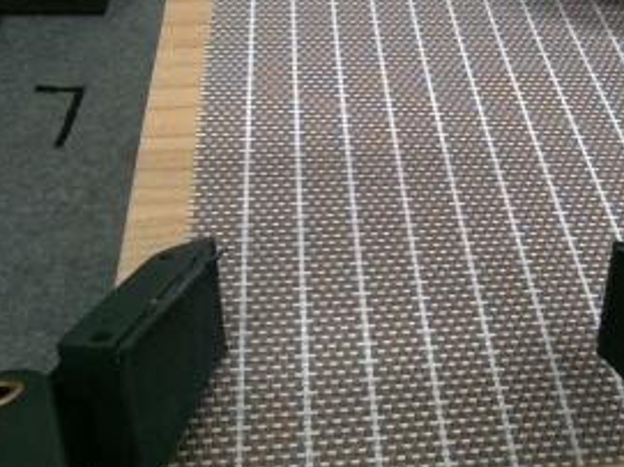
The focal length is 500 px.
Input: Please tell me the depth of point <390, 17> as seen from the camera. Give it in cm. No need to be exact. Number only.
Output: 16
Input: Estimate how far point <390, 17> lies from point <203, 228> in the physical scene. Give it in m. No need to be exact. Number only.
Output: 0.09
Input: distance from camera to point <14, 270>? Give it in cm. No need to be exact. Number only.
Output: 85
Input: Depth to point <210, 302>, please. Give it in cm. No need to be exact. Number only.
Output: 9
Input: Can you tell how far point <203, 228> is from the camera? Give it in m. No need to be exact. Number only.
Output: 0.12
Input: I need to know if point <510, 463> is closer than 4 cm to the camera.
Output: No.
